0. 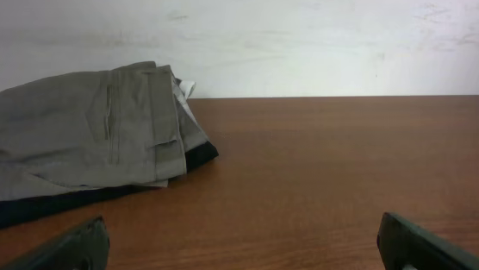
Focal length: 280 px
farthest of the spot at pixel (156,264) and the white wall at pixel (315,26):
the white wall at pixel (315,26)
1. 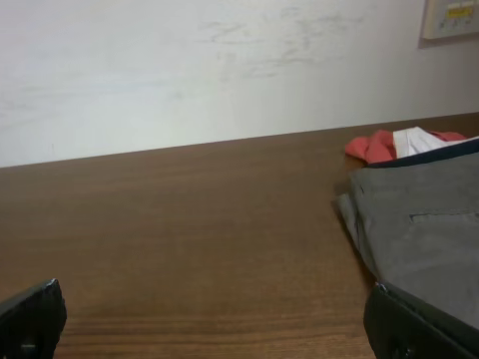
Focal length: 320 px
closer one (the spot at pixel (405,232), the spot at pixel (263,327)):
the spot at pixel (263,327)
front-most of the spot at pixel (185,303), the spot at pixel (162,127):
the spot at pixel (185,303)
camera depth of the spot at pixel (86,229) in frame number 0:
0.084m
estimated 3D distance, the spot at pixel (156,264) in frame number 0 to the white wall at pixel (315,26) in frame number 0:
0.524m
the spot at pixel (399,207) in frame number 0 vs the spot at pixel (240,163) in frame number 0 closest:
the spot at pixel (399,207) in frame number 0
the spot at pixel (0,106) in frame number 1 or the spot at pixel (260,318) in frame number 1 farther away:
the spot at pixel (0,106) in frame number 1
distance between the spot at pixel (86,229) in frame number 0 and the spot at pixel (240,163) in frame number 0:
0.344m
